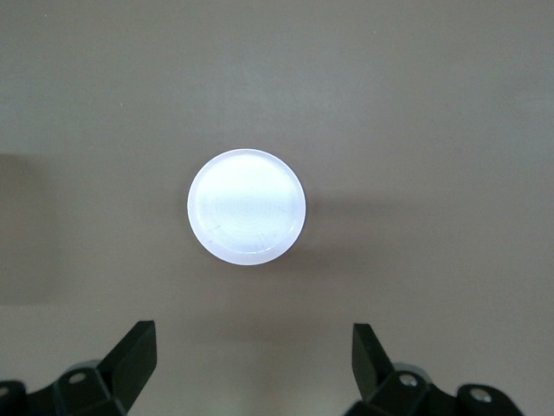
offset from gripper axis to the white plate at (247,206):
4 cm left, then 2 cm up.
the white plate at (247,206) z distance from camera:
54 cm.
